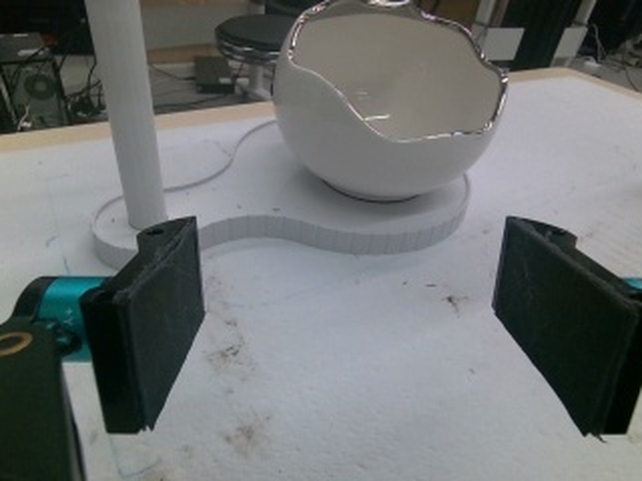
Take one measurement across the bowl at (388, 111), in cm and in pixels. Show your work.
True size ≈ 13.1 cm
Edges: (273, 100), (504, 100)
Size in pixels = 504 − 273 = 231 px
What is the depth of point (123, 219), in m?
0.240
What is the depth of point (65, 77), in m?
2.073
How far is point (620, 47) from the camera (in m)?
3.638
